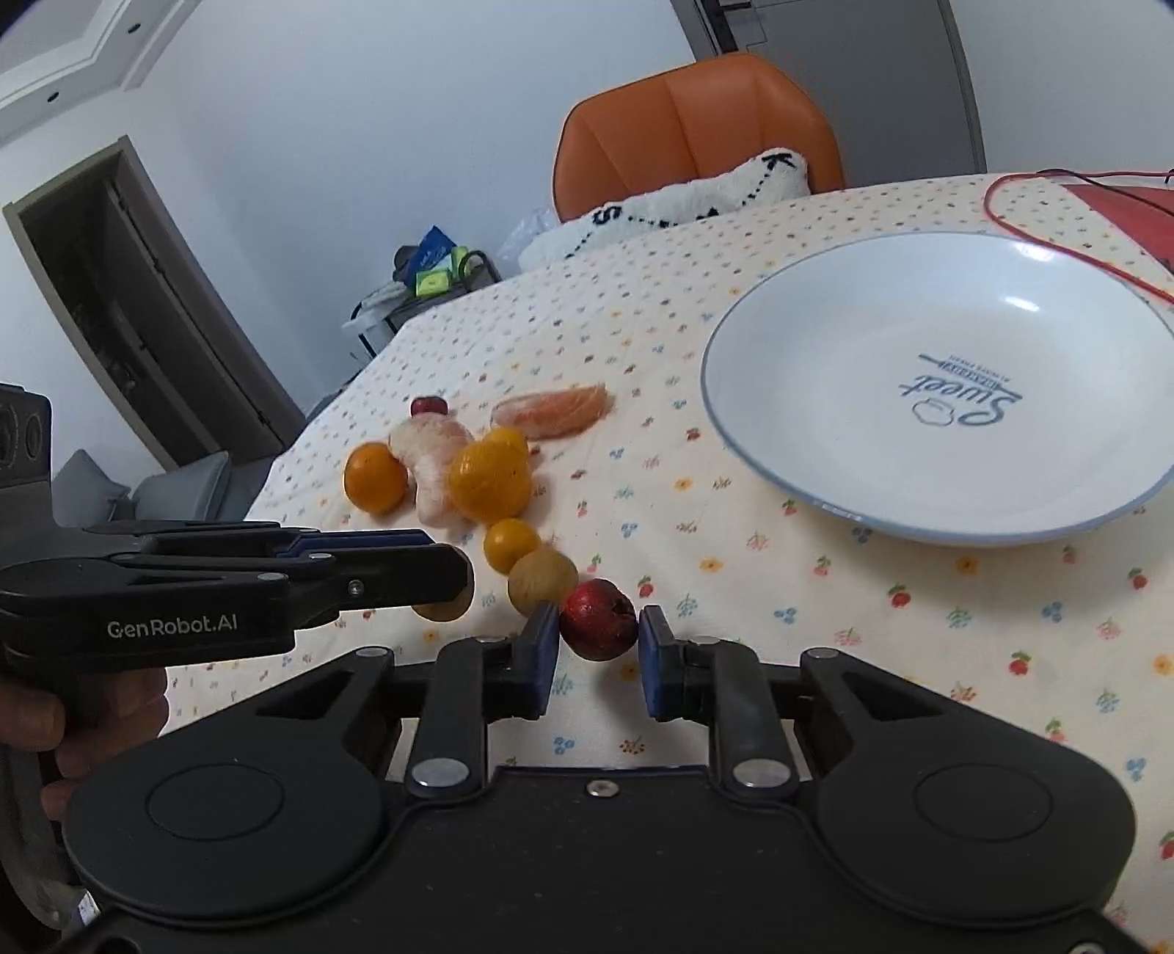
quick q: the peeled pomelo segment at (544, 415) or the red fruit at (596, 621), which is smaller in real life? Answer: red fruit
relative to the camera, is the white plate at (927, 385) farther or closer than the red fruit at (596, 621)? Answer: farther
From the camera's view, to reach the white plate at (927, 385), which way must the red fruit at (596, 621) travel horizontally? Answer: right
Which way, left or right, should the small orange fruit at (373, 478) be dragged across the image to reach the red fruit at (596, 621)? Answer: right
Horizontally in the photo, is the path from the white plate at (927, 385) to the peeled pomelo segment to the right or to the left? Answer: left
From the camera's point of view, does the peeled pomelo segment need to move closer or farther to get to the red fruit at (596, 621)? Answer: closer
